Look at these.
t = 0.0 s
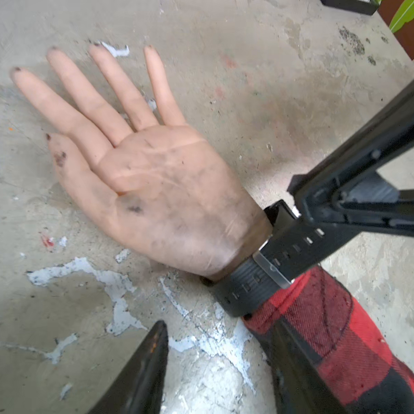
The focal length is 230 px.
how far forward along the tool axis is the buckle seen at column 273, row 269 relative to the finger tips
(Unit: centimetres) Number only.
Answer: 3
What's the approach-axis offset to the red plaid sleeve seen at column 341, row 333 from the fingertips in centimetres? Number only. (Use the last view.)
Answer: 2
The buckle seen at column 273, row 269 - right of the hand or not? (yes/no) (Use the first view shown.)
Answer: Yes
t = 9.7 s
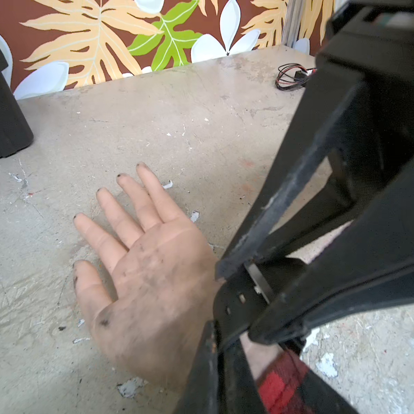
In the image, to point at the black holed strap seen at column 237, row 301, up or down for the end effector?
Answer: up
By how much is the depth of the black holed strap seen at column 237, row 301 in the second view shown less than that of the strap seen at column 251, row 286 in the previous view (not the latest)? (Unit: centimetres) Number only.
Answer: 4
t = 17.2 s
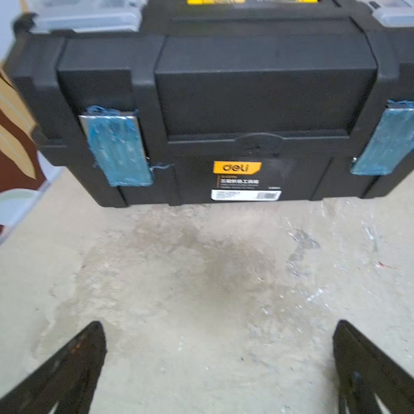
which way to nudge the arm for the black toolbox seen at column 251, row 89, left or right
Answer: right
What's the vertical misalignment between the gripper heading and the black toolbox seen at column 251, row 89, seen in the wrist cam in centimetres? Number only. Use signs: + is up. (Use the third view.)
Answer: 8
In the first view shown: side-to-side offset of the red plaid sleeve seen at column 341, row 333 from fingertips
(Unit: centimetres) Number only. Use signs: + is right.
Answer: 6
